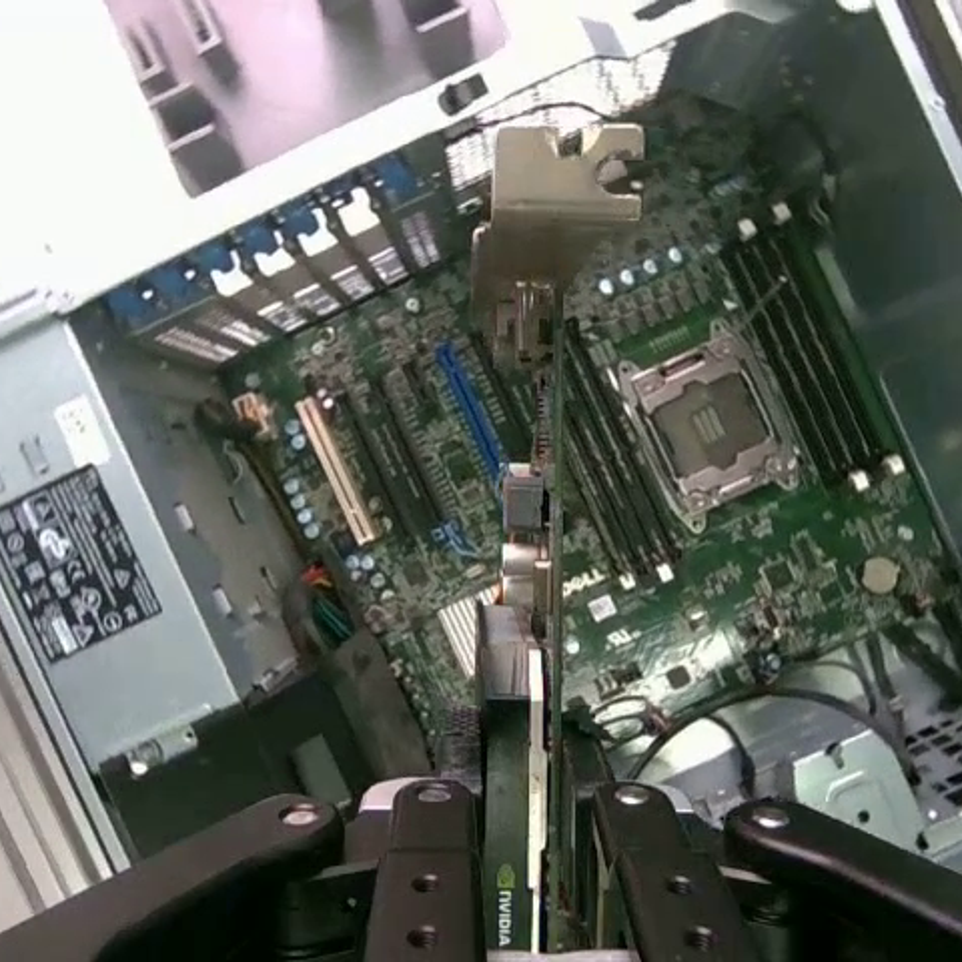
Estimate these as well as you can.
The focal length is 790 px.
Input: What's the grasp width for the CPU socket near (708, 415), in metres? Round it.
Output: ~0.08 m.
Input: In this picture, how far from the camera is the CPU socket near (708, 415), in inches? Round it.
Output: ~17 in.
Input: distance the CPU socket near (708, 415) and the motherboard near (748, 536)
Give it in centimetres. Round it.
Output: ~7 cm.
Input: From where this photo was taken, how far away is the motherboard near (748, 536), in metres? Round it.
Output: ~0.44 m.
